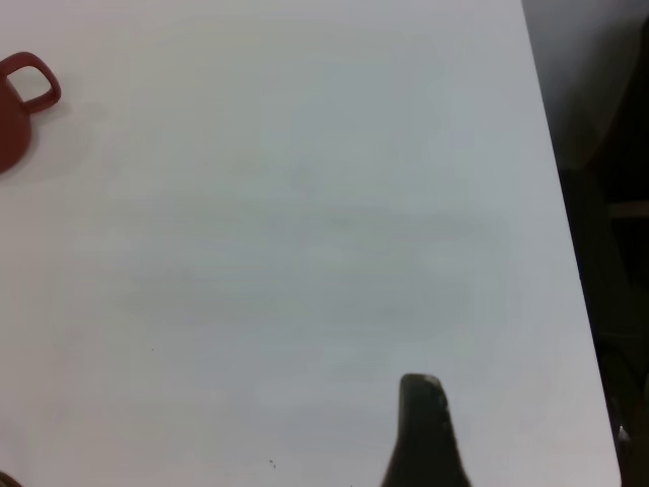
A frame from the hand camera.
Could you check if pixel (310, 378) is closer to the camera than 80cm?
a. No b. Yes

b. Yes

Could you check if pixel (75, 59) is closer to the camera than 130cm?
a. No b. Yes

b. Yes

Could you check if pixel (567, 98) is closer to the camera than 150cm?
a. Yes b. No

a. Yes

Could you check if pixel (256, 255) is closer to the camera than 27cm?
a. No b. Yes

a. No

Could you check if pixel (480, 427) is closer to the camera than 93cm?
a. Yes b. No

a. Yes

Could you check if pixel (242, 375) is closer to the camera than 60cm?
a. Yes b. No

a. Yes

